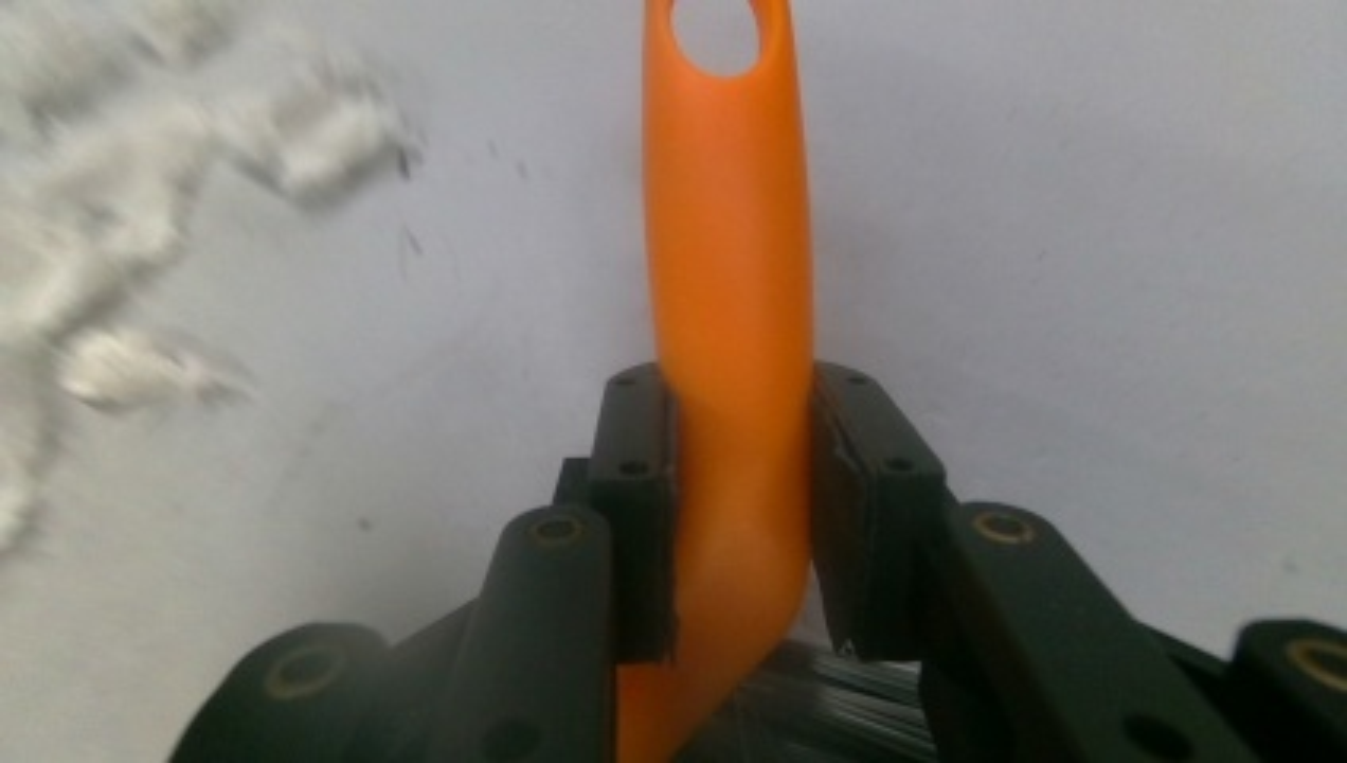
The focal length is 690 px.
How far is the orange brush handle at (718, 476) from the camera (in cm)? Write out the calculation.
Physical span ≈ 8.1 cm
Endpoints: (709, 710), (734, 78)
Apparent span = √((734 − 709)² + (710 − 78)²) = 632 px
Distance from the camera = focal length × physical span ÷ apparent span = 690 × 8.1 ÷ 632 = 8.8 cm
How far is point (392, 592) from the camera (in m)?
0.129
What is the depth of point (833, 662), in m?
0.119
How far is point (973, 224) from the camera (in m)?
0.148
